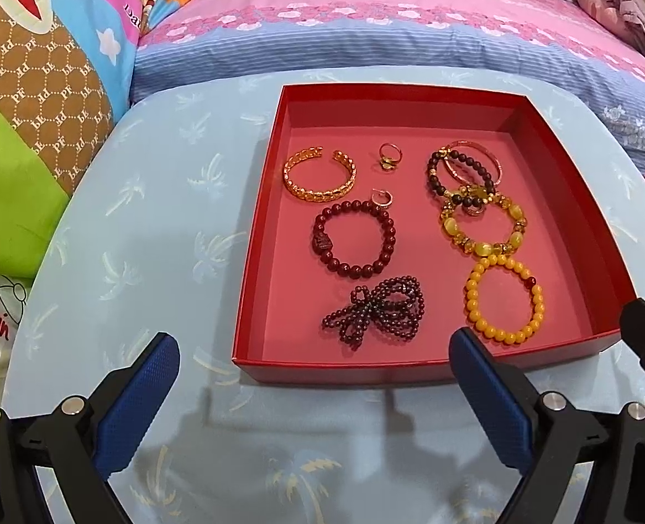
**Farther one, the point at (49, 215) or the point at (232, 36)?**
the point at (232, 36)

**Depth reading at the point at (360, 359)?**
19.5 centimetres

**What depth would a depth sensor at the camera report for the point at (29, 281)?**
25.6 centimetres

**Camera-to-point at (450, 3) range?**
48.4 centimetres

